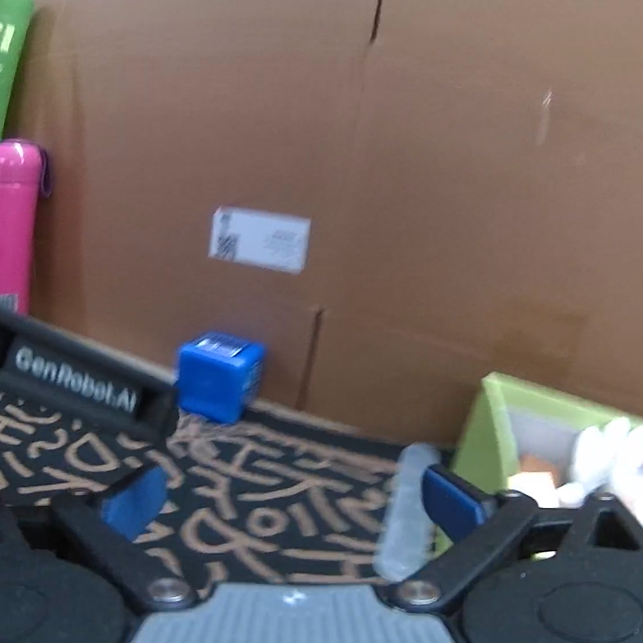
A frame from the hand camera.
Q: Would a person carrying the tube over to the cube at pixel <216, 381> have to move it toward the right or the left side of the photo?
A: left
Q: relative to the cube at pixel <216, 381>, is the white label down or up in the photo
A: up
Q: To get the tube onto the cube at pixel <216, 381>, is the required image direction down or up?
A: up
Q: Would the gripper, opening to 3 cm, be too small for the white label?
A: yep
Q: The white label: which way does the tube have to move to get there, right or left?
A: left
